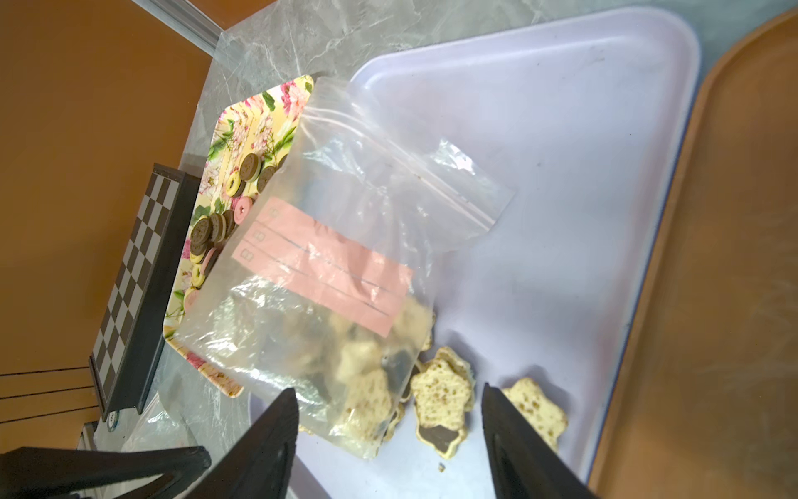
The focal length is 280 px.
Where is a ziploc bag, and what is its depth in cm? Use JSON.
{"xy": [311, 314], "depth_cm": 14.0}
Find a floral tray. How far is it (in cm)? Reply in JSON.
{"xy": [256, 125], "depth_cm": 35.1}
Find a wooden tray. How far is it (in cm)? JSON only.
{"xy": [699, 435], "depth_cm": 10.3}
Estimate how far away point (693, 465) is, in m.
0.102
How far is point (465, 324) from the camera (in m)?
0.159
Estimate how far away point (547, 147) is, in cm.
15.2
